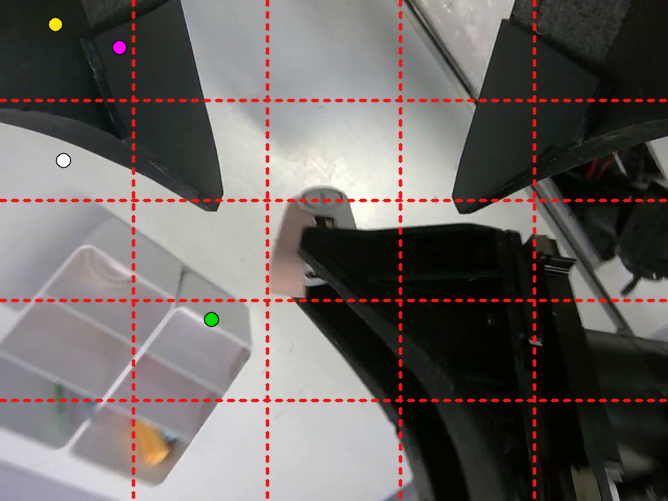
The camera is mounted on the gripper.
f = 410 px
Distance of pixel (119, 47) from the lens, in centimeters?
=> 7.5 cm
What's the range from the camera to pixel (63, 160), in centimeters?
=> 36.5 cm
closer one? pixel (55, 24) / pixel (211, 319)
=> pixel (55, 24)
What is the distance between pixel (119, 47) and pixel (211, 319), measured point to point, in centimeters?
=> 34.6 cm
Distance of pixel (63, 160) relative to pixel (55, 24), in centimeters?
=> 36.4 cm
